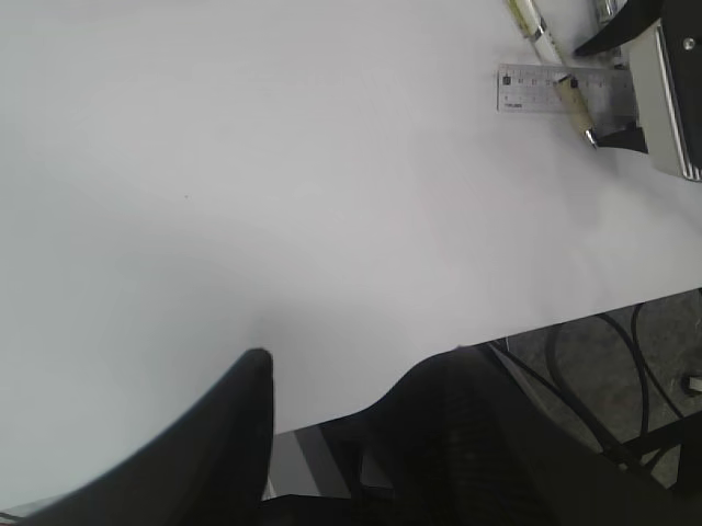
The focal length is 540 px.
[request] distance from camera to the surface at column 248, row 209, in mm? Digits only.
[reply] 303
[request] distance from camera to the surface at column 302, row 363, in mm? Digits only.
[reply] 319
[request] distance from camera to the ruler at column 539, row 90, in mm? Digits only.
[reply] 344
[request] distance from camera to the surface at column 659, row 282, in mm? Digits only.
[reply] 383
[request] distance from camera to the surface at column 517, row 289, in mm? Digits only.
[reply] 353
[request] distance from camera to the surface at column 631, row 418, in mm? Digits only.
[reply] 1337
